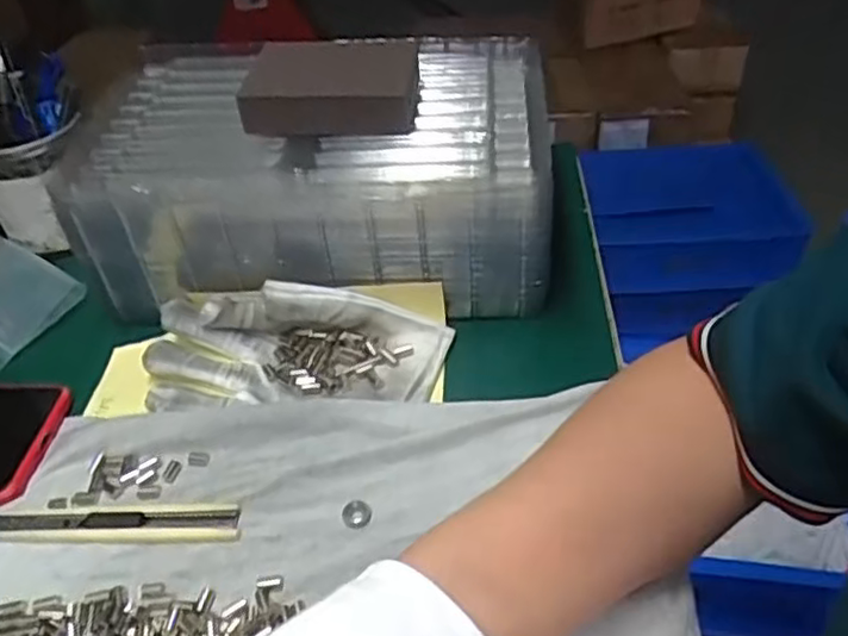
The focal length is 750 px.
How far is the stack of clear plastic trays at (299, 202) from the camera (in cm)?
49.0
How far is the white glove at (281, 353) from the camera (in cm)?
42.9
